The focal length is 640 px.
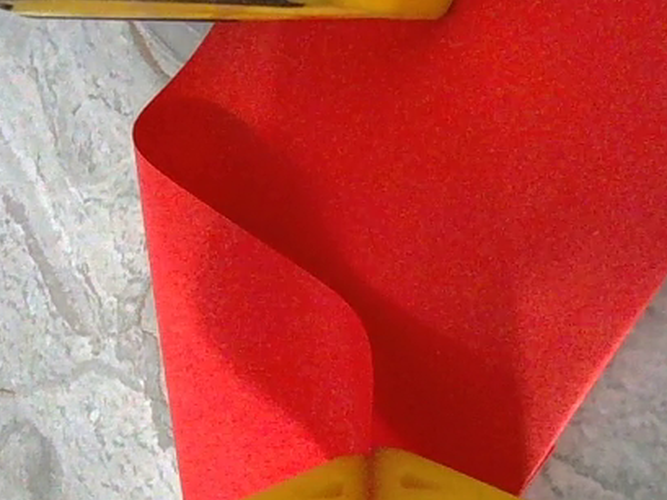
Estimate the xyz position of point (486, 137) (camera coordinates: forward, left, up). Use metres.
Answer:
(0.093, -0.023, 0.017)

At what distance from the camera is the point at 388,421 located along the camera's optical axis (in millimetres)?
100

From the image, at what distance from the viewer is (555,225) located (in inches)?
3.44

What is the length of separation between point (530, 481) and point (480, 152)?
0.048 meters

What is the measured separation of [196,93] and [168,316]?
0.044 m

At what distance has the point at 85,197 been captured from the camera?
0.485 ft

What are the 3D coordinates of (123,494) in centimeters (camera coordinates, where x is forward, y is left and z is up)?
(13.8, 4.5, -5.2)

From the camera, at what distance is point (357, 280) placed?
0.343ft

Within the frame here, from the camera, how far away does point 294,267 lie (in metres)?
0.111

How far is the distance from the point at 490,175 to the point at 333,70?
3.3cm

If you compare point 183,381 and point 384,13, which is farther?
point 183,381

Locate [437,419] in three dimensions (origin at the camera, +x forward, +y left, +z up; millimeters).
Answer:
(96, -16, -26)

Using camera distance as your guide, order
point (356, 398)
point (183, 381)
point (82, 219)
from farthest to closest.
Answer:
point (82, 219), point (183, 381), point (356, 398)

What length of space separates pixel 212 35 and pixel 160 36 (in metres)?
0.018

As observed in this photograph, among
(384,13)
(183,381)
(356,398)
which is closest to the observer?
(384,13)

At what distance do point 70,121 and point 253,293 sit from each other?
7.1 cm

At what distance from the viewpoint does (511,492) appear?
0.090 m

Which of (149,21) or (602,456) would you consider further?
(149,21)

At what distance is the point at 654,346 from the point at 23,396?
0.142 m

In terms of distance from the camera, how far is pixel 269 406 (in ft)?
0.369

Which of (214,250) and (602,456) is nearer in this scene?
(602,456)

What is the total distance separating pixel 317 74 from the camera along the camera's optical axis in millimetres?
109

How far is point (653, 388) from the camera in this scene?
3.23 inches
